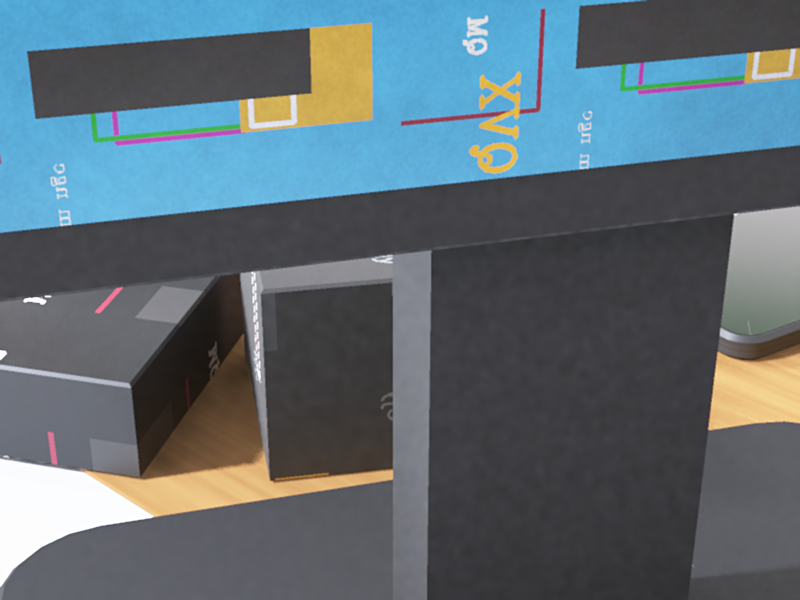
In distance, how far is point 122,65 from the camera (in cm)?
20.6

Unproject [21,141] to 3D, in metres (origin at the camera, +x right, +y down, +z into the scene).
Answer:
(-0.053, -0.022, 0.208)

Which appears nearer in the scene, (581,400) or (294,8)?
(294,8)

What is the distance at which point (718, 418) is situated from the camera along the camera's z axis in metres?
0.405

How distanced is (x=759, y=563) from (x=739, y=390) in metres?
0.092

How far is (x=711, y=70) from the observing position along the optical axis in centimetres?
23.1

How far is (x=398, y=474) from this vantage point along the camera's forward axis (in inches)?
11.44

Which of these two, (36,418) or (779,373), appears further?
(779,373)

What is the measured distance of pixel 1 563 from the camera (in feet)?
1.154

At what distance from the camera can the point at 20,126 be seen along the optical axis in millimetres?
207

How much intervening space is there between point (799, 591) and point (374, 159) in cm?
16.2

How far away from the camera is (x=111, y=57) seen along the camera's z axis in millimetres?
205

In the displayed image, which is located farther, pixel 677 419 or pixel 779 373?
pixel 779 373

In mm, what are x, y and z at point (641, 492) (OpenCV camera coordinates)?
(46, 37, 282)

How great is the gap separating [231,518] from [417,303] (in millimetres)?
112

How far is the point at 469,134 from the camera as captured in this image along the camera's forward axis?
226 mm

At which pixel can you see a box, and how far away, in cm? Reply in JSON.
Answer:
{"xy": [110, 369], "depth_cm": 37.2}

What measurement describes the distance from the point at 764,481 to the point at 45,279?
207 mm
